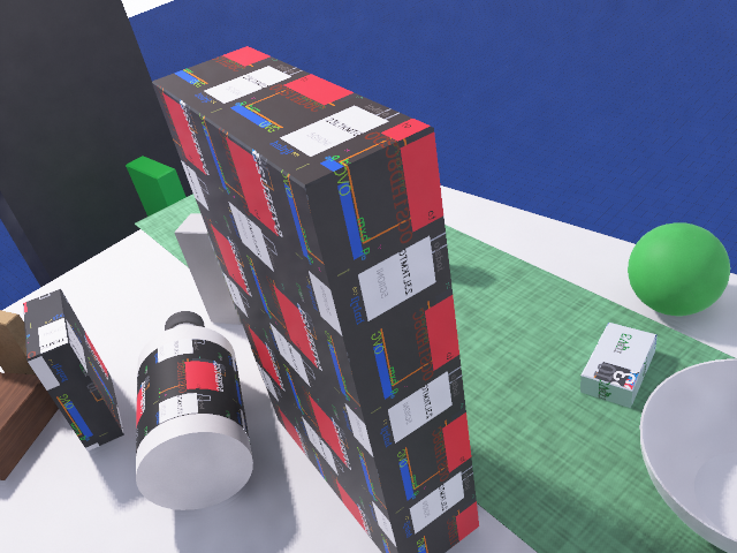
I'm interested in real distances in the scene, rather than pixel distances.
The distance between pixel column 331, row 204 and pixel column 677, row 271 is 31.6 centimeters.
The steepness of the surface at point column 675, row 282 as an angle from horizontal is 69°.
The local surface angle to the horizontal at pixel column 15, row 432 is 90°.
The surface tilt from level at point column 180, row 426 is 4°.
